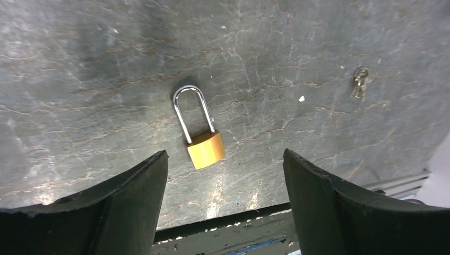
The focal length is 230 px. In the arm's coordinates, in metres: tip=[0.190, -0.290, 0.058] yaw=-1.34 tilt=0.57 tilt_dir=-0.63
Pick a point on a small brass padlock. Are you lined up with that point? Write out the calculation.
Small brass padlock: at (205, 145)
Spot straight below the gripper: (198, 122)
Offset right in the image ~ 0.000 m
Offset up in the image ~ -0.016 m
Image right, in the arm's axes = (cos(yaw), sin(yaw)) = (cos(-1.34), sin(-1.34)) = (0.229, -0.973)
Image up, in the arm's axes = (-sin(yaw), cos(yaw)) = (0.973, 0.229)
Move = offset right * image right + offset up * image up = 0.000 * (0.229, -0.973) + (-0.016) * (0.973, 0.229) = (-0.016, -0.004) m
Goal = tip + move = (0.190, -0.290) + (-0.016, -0.004) = (0.174, -0.294) m
Length of the move = sqrt((-0.016)**2 + (-0.004)**2) = 0.016 m
Lined up (within 0.02 m)? 0.016 < 0.02, so yes
